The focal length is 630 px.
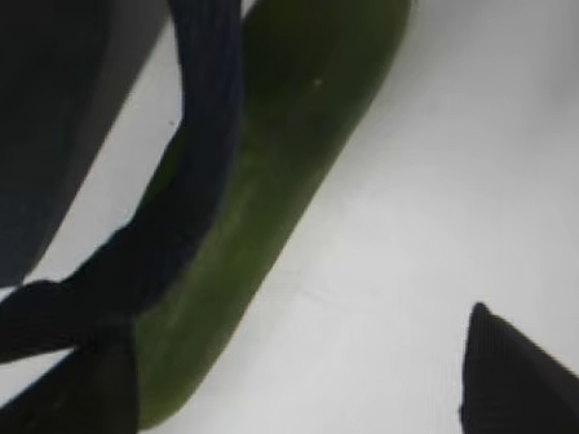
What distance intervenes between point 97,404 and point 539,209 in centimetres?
15.5

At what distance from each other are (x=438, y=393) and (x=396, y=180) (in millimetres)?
79

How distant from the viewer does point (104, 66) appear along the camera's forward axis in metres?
0.21

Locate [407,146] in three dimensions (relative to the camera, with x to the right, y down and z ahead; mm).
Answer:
(39, -23, 208)

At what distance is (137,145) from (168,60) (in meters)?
0.03

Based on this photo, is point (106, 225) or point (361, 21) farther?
point (106, 225)

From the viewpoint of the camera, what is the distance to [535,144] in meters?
0.20

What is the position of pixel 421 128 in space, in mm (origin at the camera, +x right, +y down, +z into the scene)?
(43, -29, 206)

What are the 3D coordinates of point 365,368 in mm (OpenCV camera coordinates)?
(28, 56, 230)

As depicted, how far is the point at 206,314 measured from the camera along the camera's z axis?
0.20 meters

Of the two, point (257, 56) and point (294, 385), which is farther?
point (294, 385)

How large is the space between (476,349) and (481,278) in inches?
4.22

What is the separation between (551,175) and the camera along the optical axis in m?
0.20

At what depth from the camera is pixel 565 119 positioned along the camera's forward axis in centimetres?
19.5

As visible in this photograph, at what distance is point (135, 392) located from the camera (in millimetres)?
119

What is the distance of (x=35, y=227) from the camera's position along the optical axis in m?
0.24

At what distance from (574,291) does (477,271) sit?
31mm

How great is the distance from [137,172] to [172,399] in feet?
0.27

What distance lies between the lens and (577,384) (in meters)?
0.09

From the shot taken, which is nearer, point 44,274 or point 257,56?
point 257,56

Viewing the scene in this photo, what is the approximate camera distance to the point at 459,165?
0.675 feet
